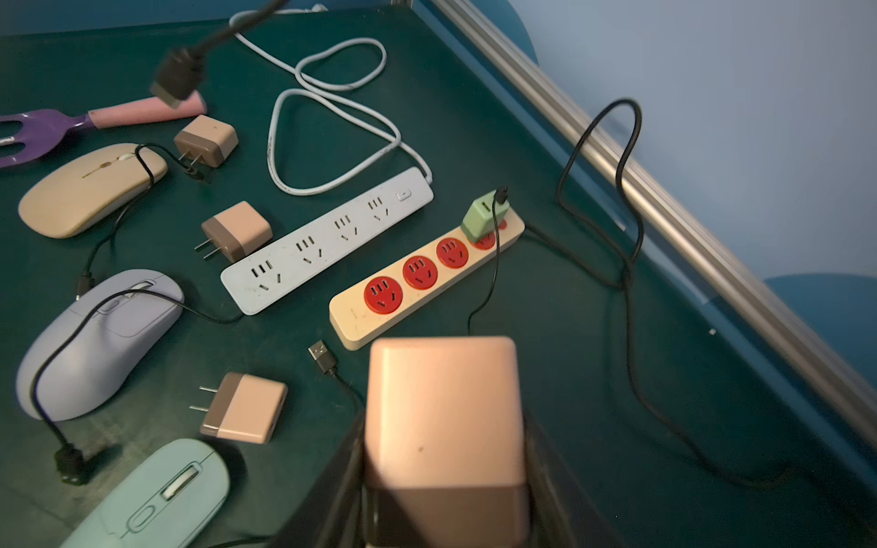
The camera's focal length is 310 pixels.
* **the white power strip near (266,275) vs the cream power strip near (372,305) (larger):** The white power strip.
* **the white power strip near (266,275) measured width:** 47 millimetres.
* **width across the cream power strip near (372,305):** 51 millimetres.
